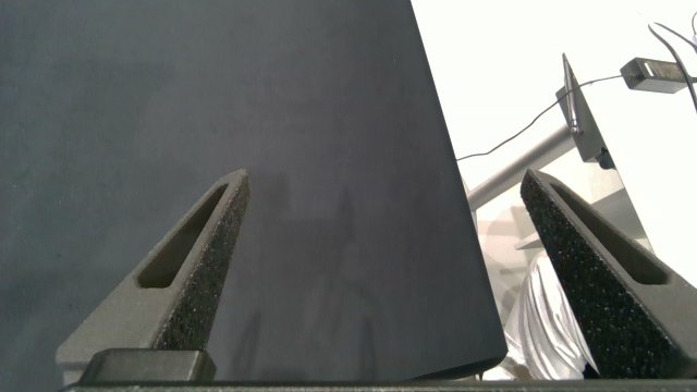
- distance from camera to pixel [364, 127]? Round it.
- approx. 45 centimeters
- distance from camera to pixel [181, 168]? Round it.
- approx. 36 centimeters
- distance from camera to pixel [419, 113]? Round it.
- approx. 48 centimeters
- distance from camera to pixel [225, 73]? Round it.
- approx. 42 centimeters
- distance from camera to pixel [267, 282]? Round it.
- approx. 34 centimeters
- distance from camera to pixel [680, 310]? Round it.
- approx. 7 centimeters
